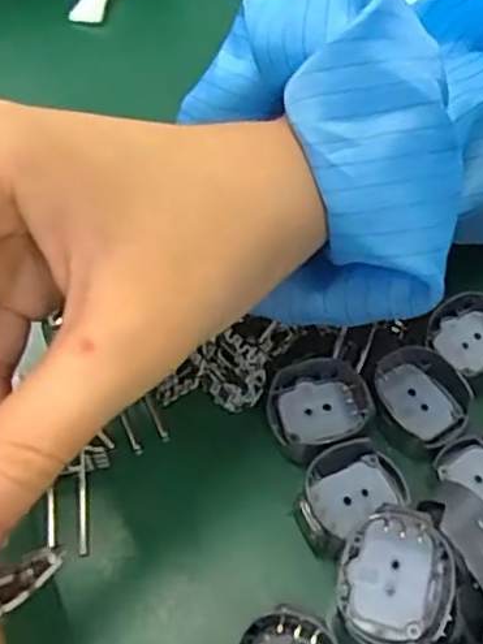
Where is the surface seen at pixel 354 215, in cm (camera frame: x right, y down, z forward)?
(2.5, -2.4, 16.2)

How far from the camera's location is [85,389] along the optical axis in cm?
14.1

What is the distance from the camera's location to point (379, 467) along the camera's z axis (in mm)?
205

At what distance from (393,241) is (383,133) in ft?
0.08

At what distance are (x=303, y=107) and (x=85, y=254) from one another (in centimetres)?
6.0

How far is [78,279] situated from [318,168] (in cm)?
5.7

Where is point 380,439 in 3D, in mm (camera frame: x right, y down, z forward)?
(39, 32, 218)

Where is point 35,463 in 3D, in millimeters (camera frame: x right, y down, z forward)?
(-37, 25, 140)

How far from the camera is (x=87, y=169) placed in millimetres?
140

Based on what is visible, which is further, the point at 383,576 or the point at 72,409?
the point at 383,576

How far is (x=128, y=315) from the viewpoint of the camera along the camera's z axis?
14.2 centimetres

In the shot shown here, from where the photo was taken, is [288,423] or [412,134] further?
[288,423]

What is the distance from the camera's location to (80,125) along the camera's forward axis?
143 mm

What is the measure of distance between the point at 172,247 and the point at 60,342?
0.092ft

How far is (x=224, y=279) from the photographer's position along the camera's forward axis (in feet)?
0.49

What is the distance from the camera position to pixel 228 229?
150 mm

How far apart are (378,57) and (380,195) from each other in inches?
1.20

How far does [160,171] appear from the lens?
147 mm

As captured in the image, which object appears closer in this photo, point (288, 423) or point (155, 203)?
point (155, 203)

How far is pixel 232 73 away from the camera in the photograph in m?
0.20

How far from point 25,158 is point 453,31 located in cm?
17.0

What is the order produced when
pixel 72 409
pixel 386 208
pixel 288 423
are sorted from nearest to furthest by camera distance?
1. pixel 72 409
2. pixel 386 208
3. pixel 288 423

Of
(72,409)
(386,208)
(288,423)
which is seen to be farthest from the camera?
(288,423)
